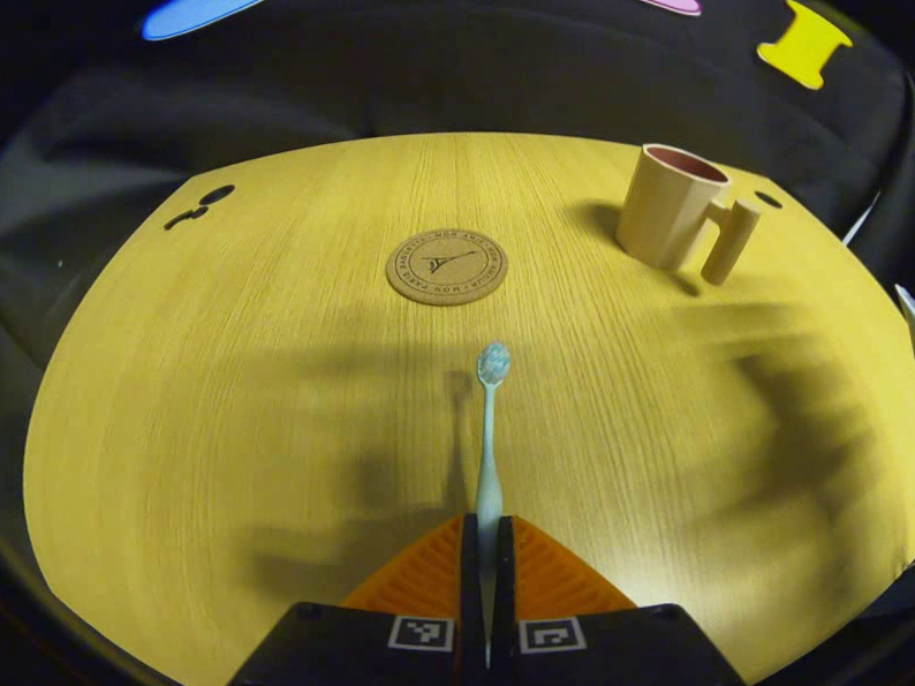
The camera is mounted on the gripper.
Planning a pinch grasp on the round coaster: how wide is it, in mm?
88 millimetres.
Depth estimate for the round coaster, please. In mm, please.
260 millimetres.
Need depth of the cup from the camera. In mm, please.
213 millimetres.
